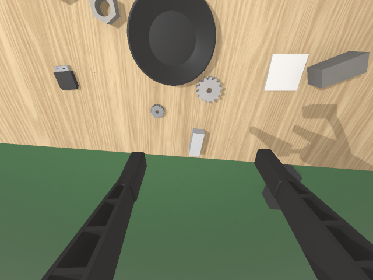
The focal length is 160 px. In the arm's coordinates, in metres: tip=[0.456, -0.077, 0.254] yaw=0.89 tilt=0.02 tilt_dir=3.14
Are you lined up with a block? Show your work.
Block: at (338, 68)
Where the gripper would land: (190, 83)
Offset right in the image ≈ 0.264 m
Offset up in the image ≈ 0.027 m
Image right, in the arm's axes = (cos(yaw), sin(yaw)) = (cos(0.89), sin(0.89)) = (0.629, 0.777)
Image up, in the arm's axes = (-sin(yaw), cos(yaw)) = (-0.777, 0.629)
Move = offset right × image right + offset up × image up = 0.264 × (0.629, 0.777) + 0.027 × (-0.777, 0.629) = (0.145, 0.222) m
Goal = tip + move = (0.456, -0.077) + (0.145, 0.222) = (0.601, 0.145) m
Distance to move = √(0.145² + 0.222²) = 0.265 m
Lined up (within 0.02 m)? 0.265 ≥ 0.02, so no
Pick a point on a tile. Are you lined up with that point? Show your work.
Tile: at (285, 72)
Where the gripper would land: (190, 83)
Offset right in the image ≈ 0.191 m
Offset up in the image ≈ 0.018 m
Image right, in the arm's axes = (cos(yaw), sin(yaw)) = (cos(0.89), sin(0.89)) = (0.629, 0.777)
Image up, in the arm's axes = (-sin(yaw), cos(yaw)) = (-0.777, 0.629)
Move = offset right × image right + offset up × image up = 0.191 × (0.629, 0.777) + 0.018 × (-0.777, 0.629) = (0.106, 0.160) m
Goal = tip + move = (0.456, -0.077) + (0.106, 0.160) = (0.562, 0.083) m
Distance to move = √(0.106² + 0.160²) = 0.192 m
Lined up (within 0.02 m)? 0.192 ≥ 0.02, so no
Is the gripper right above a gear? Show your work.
Gear: at (212, 92)
Where the gripper would land: (190, 83)
Offset right in the image ≈ 0.043 m
Offset up in the image ≈ -0.017 m
Image right, in the arm's axes = (cos(yaw), sin(yaw)) = (cos(0.89), sin(0.89)) = (0.629, 0.777)
Image up, in the arm's axes = (-sin(yaw), cos(yaw)) = (-0.777, 0.629)
Move = offset right × image right + offset up × image up = 0.043 × (0.629, 0.777) + (-0.017) × (-0.777, 0.629) = (0.040, 0.023) m
Goal = tip + move = (0.456, -0.077) + (0.040, 0.023) = (0.496, -0.054) m
Distance to move = √(0.040² + 0.023²) = 0.046 m
Lined up (within 0.02 m)? 0.046 ≥ 0.02, so no
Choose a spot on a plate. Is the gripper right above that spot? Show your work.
Plate: at (171, 39)
Where the gripper would land: (190, 83)
Offset right in the image ≈ -0.035 m
Offset up in the image ≈ 0.078 m
Image right, in the arm's axes = (cos(yaw), sin(yaw)) = (cos(0.89), sin(0.89)) = (0.629, 0.777)
Image up, in the arm's axes = (-sin(yaw), cos(yaw)) = (-0.777, 0.629)
Move = offset right × image right + offset up × image up = -0.035 × (0.629, 0.777) + 0.078 × (-0.777, 0.629) = (-0.083, 0.022) m
Goal = tip + move = (0.456, -0.077) + (-0.083, 0.022) = (0.373, -0.055) m
Distance to move = √((-0.083)² + 0.022²) = 0.086 m
Lined up (within 0.02 m)? 0.086 ≥ 0.02, so no
